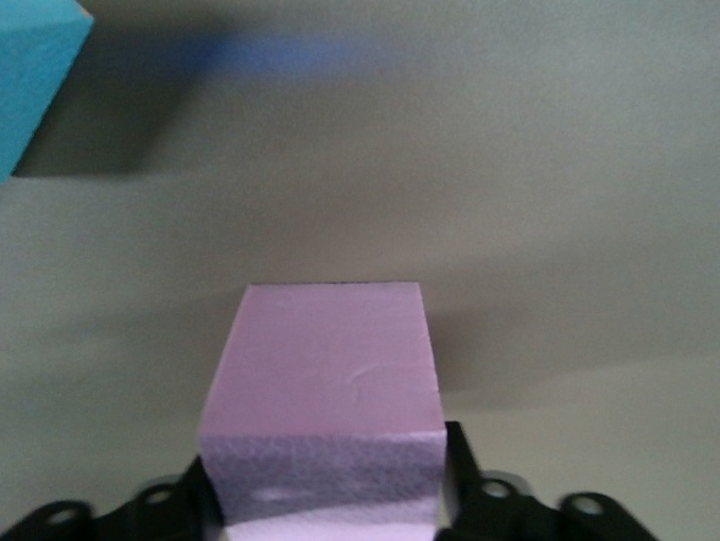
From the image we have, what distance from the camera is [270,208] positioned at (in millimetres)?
148

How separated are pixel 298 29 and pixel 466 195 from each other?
66 millimetres

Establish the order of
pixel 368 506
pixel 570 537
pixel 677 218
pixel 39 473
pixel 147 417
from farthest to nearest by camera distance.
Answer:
1. pixel 39 473
2. pixel 147 417
3. pixel 677 218
4. pixel 368 506
5. pixel 570 537

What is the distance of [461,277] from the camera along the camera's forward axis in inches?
6.31

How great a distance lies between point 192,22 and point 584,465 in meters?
0.232

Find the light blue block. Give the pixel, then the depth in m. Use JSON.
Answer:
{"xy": [15, 69], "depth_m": 0.106}

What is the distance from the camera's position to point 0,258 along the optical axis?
161 mm

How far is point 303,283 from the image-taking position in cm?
16.3

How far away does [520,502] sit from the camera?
4.25 inches

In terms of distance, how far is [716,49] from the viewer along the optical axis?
4.72 inches

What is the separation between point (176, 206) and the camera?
148mm

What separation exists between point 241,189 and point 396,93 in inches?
2.14

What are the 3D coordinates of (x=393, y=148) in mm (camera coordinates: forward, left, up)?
(137, -10, 35)

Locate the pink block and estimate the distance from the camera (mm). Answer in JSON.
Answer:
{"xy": [328, 417], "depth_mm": 116}

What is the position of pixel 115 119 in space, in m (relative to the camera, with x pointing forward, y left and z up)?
(0.134, 0.069, 0.043)

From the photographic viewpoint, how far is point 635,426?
0.199 m

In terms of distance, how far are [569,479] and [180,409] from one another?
180 mm

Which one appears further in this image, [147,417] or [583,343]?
[147,417]

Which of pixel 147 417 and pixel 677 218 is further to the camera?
pixel 147 417
